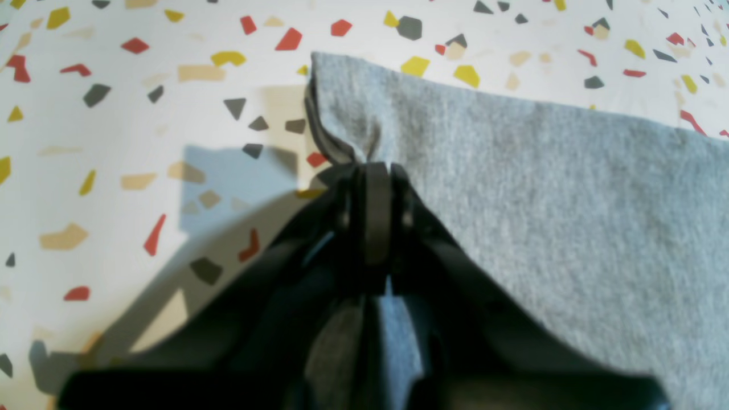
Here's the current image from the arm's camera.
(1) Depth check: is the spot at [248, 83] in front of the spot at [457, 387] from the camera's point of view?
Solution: No
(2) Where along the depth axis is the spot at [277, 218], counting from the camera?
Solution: The distance between the lens and the spot at [277, 218] is 139 mm.
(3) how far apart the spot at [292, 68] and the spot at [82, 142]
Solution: From the spot at [292, 68] to the spot at [82, 142] it is 102 mm.
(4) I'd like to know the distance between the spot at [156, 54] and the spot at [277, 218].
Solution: A string stretched from the spot at [156, 54] to the spot at [277, 218] would measure 107 mm.
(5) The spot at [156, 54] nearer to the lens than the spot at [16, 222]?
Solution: No
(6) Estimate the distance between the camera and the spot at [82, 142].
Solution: The spot at [82, 142] sits 138 mm from the camera.
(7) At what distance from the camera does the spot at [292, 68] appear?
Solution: From where the picture was taken, the spot at [292, 68] is about 163 mm away.
